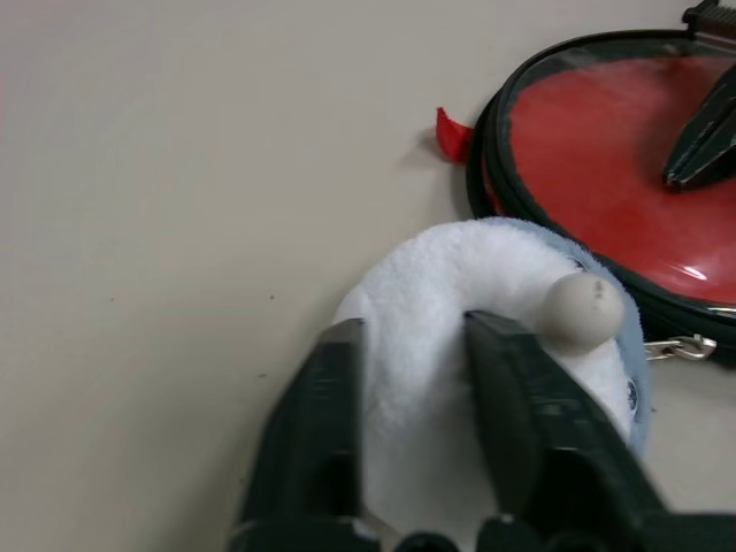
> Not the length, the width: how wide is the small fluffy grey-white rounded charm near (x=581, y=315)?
0.014m
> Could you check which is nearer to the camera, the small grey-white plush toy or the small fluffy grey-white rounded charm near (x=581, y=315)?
the small fluffy grey-white rounded charm
